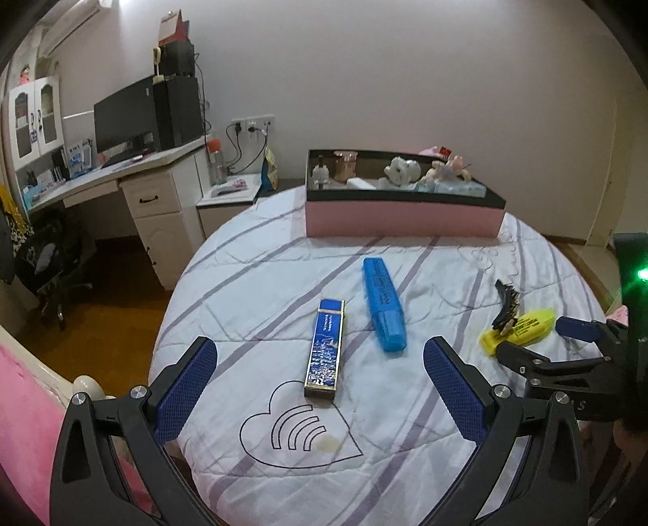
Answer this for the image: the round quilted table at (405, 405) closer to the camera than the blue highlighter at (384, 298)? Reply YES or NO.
YES.
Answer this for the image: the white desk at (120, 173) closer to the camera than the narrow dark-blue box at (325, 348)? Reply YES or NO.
NO.
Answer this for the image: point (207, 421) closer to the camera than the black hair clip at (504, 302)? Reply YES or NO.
YES.
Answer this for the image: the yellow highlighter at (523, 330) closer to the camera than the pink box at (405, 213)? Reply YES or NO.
YES.
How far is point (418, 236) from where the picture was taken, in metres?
0.290 metres.
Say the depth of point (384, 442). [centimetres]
11.2 centimetres.
